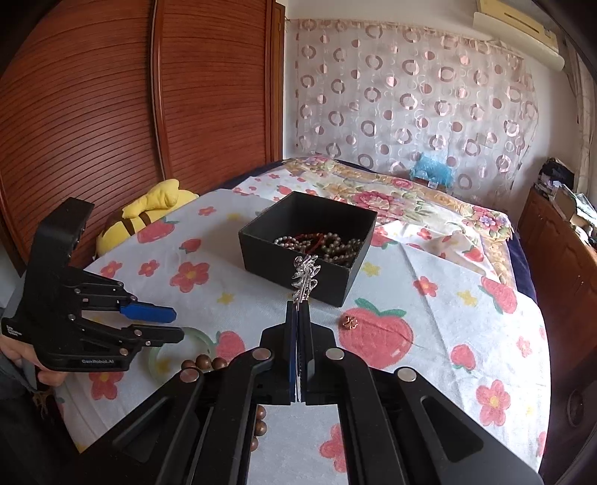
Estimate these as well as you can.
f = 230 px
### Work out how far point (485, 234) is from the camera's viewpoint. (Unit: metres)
That's 0.865m.

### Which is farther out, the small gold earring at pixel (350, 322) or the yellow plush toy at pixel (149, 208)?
The yellow plush toy is the more distant one.

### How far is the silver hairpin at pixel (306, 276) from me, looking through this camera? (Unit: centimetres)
The silver hairpin at pixel (306, 276) sits about 14.6cm away.

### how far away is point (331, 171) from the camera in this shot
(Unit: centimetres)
Close to 131.6cm.

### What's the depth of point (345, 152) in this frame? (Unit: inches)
Depth: 78.9in.

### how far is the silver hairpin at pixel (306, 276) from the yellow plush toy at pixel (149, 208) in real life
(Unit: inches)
About 24.5in.

